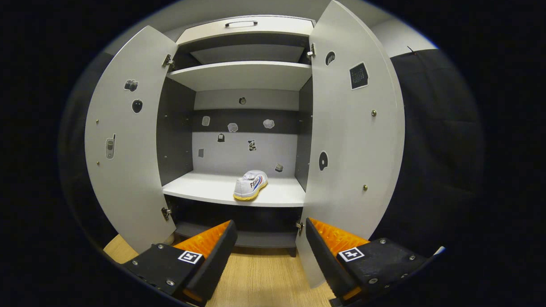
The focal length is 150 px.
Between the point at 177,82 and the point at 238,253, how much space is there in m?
0.85

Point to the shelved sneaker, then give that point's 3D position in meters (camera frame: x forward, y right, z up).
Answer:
(250, 185), at (0.388, -0.063, -0.104)

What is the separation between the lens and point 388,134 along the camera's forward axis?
114mm

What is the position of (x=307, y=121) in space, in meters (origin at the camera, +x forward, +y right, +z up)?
(0.472, 0.120, 0.128)

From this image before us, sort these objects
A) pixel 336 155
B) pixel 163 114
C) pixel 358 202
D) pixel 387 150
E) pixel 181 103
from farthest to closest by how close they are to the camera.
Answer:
pixel 181 103
pixel 163 114
pixel 336 155
pixel 358 202
pixel 387 150

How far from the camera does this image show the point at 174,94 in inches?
16.08

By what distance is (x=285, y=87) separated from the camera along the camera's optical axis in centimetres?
55.8

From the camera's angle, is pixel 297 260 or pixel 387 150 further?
pixel 297 260

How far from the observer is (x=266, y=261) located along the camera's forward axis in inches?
16.63

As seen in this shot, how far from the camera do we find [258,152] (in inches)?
25.43

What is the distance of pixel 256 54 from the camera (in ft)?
1.61

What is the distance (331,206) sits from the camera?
23.4cm

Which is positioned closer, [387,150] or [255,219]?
[387,150]

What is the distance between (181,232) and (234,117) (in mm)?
615

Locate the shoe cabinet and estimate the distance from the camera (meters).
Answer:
[246,75], 0.432 meters

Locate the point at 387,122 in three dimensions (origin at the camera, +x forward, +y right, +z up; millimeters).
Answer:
(114, 125, 38)

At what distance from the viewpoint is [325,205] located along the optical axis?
259mm

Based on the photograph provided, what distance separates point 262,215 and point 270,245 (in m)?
0.21

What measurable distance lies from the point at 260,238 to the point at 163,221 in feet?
1.22
